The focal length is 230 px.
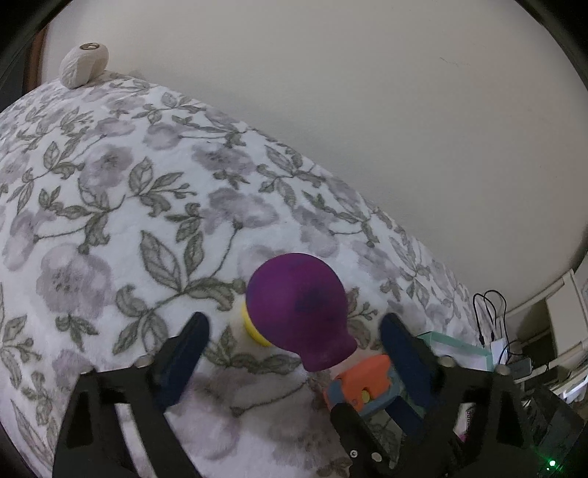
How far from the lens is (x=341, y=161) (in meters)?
0.328

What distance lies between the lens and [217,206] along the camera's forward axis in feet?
0.635

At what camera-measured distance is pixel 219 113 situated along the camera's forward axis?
282 mm

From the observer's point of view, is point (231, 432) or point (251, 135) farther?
point (251, 135)

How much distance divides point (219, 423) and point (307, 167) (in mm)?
298

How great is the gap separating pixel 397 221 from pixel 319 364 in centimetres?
29.3

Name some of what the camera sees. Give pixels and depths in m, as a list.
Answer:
- purple bulb-shaped toy (299, 309): 0.109 m

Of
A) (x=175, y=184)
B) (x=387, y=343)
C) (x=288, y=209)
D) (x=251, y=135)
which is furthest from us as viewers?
(x=251, y=135)

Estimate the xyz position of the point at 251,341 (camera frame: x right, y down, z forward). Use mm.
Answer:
(-29, 62, 148)

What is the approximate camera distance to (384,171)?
0.317 meters

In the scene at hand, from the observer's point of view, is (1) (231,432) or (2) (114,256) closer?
(1) (231,432)

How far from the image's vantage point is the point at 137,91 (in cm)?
23.4

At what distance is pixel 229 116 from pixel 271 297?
0.995 ft

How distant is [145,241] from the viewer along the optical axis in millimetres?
147

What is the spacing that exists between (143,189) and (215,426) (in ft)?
0.648

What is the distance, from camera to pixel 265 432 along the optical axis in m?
0.115

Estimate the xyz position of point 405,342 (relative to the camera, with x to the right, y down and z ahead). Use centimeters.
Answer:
(4.8, 3.8, 8.2)

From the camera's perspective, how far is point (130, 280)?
127mm
